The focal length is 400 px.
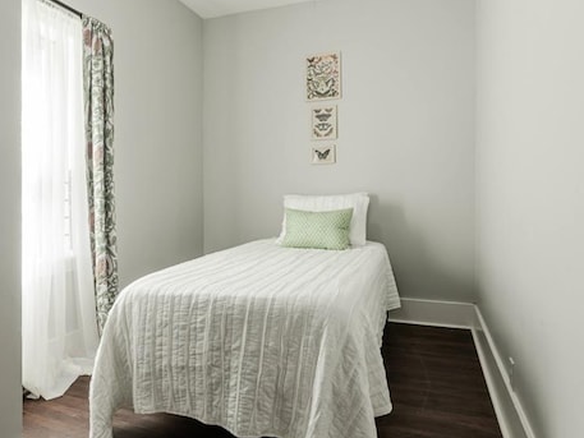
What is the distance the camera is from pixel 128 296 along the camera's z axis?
1.64 metres

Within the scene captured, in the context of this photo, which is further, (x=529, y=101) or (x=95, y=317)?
(x=95, y=317)

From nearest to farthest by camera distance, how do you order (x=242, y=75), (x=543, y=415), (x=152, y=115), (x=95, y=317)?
(x=543, y=415) → (x=95, y=317) → (x=152, y=115) → (x=242, y=75)

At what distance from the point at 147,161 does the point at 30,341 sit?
1523 mm

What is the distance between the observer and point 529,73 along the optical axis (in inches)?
58.4

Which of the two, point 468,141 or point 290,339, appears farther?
point 468,141

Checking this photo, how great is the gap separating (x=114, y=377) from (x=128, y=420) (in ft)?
1.15

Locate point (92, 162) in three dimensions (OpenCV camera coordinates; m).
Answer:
(-1.25, -0.35, 2.45)

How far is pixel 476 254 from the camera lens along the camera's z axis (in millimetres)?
3155

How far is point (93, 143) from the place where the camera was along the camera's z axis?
7.99 feet

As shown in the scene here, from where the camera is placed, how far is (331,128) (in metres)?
3.48

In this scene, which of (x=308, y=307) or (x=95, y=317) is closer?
(x=308, y=307)

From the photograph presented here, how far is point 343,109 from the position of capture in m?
3.45

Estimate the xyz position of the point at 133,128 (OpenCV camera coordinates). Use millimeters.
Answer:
(-1190, -681, 2925)

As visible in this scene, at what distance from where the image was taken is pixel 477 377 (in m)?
2.29

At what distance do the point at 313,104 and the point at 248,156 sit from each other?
779 millimetres

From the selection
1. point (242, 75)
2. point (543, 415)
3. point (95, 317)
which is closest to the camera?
point (543, 415)

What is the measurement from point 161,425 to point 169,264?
175cm

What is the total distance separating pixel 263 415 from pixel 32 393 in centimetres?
137

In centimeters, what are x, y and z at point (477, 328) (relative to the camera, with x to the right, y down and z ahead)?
(134, 80, 298)

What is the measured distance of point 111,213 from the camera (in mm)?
2522

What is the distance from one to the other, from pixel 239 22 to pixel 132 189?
1.98 metres

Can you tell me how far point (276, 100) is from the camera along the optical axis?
143 inches
